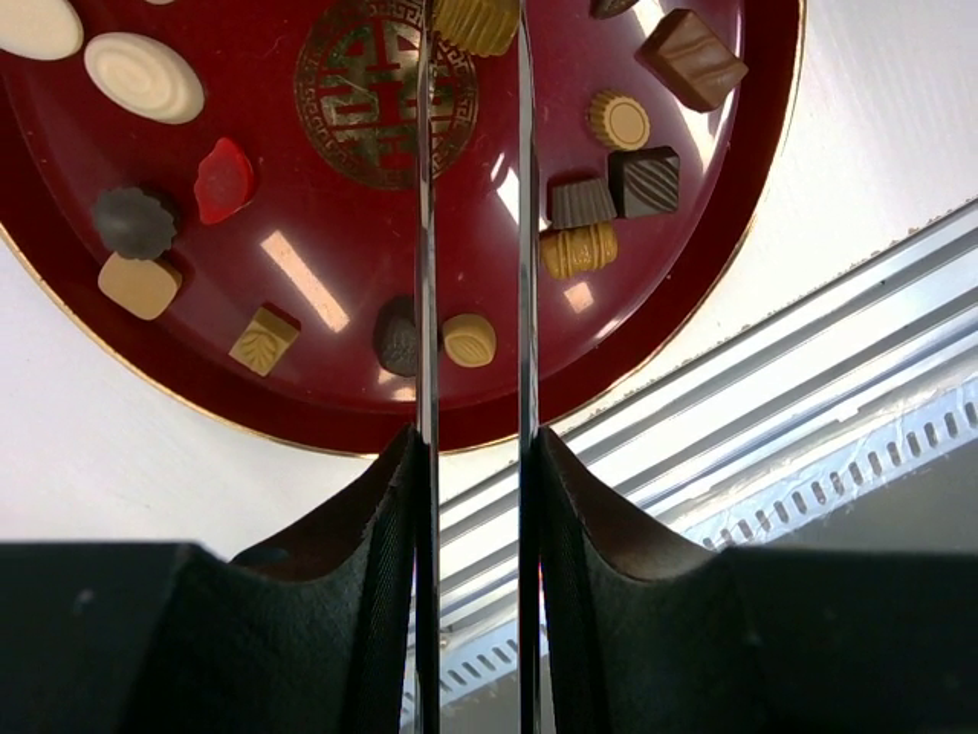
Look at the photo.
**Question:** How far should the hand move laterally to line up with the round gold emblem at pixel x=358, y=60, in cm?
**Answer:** left 4.5 cm

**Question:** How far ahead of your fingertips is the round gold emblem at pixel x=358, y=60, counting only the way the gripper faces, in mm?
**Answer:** approximately 151 mm

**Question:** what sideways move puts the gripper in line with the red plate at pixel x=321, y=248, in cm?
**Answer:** left 6.7 cm

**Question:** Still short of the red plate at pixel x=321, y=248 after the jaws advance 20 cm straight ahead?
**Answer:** no

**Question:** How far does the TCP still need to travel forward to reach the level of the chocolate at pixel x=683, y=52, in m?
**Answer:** approximately 0.146 m

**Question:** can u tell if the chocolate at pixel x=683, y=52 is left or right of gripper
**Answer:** right

